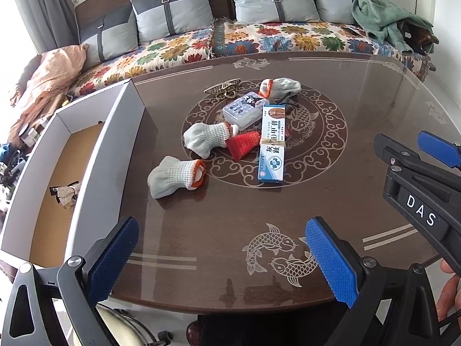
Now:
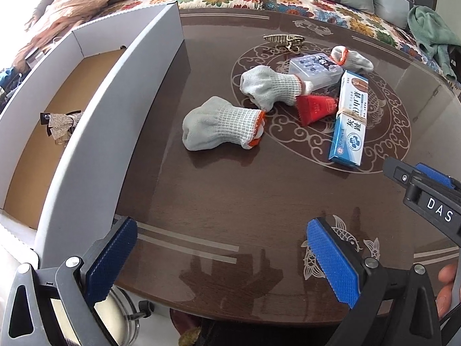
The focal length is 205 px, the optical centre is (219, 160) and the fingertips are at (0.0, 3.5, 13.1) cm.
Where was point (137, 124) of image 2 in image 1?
[120, 185]
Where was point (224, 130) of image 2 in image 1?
[173, 180]
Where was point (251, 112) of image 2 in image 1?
[190, 163]
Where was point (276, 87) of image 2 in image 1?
[208, 138]
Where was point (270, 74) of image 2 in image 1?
[202, 129]
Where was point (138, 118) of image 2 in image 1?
[119, 181]
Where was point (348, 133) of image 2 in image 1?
[268, 158]
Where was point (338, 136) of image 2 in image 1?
[260, 163]
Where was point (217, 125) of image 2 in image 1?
[168, 178]
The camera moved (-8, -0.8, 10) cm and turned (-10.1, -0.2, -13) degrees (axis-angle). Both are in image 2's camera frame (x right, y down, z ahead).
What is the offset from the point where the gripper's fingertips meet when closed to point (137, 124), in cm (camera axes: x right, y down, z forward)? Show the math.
Match in image 1: (120, 185)
Lens distortion: too large to triangulate
Depth ≈ 27.4 cm
Right of the camera ≈ -11.7 cm
Down from the camera ≈ -5.3 cm
From the fingertips = (right, down, depth) − fingertips = (-11.7, -5.3, 27.4) − (0.0, 3.5, 13.1) = (-11.7, -8.8, 14.3) cm
Would the fingertips close on that exact spot? no
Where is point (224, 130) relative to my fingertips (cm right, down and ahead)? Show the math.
Match in image 1: (173, 180)
Lens distortion: small
With the camera's turn undone = (173, 180) rotated by (10.1, 0.2, 13) degrees = (174, 133)
Shift in x = 174 − 224 = -50 px
Pixels from centre = 174 − 219 = -45 px
Depth = (focal length × move right − pixels from centre × move ahead) ÷ shift = (205 × (-8) − (-45) × 10) ÷ (-50) = (-1640 − (-450)) ÷ (-50) = -1190 ÷ (-50) = 23.8 cm
Right of the camera = (x − centre x) × depth ÷ focal length = (224 − 219) × 23.8 ÷ 205 = 0.6 cm
Down from the camera = (y − centre y) × depth ÷ focal length = (130 − 160) × 23.8 ÷ 205 = -3.5 cm
From the fingertips = (right, down, depth) − fingertips = (0.6, -3.5, 23.8) − (0.0, 3.5, 13.1) = (0.6, -7.0, 10.7) cm
Would the fingertips close on that exact spot? no
